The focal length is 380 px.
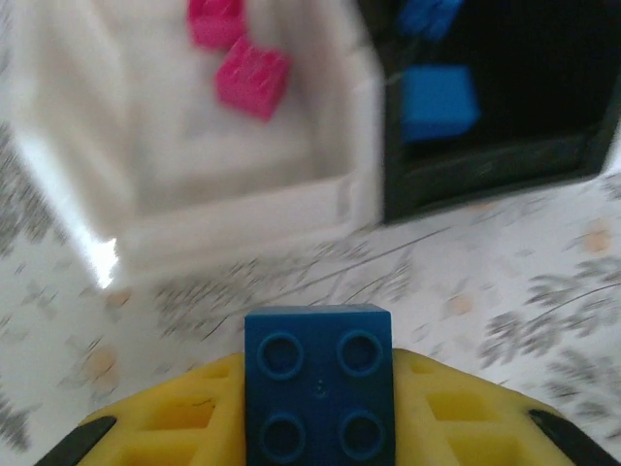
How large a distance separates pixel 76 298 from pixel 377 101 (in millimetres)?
162

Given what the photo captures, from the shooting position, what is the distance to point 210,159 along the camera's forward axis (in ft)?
0.671

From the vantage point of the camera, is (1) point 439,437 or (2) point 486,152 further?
(2) point 486,152

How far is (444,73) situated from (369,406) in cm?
17.4

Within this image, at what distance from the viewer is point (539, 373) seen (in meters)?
0.183

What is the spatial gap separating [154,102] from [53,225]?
8.5 cm

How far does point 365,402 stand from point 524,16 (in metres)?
0.221

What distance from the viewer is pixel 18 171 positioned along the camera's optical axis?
0.641 ft

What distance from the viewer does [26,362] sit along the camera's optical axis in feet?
0.548

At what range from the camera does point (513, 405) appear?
65 millimetres

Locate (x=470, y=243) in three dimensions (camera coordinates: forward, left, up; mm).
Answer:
(202, -84, -5)

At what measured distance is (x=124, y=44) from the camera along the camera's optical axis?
8.81 inches

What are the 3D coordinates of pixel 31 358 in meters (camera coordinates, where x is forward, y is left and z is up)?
(0.168, 0.127, -0.056)

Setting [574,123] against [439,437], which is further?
[574,123]

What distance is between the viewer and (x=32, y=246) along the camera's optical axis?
18.4 centimetres

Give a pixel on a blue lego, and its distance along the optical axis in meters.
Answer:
(318,369), 0.079 meters

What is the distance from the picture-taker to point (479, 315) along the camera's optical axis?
7.49 inches

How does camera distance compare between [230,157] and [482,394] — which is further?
[230,157]

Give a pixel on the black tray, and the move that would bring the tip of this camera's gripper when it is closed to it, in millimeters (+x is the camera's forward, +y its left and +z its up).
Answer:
(505, 177), offset (82, -88, 61)
